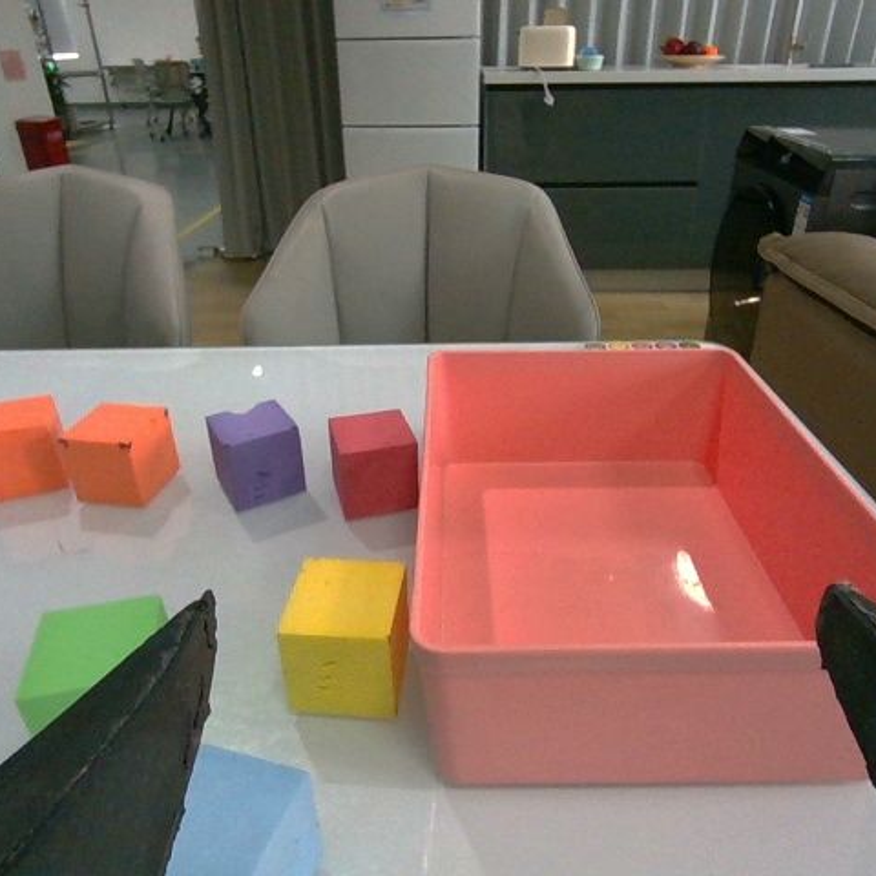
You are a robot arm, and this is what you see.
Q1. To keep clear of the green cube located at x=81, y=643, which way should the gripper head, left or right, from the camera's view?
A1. right

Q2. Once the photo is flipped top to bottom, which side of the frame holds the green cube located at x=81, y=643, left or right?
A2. left

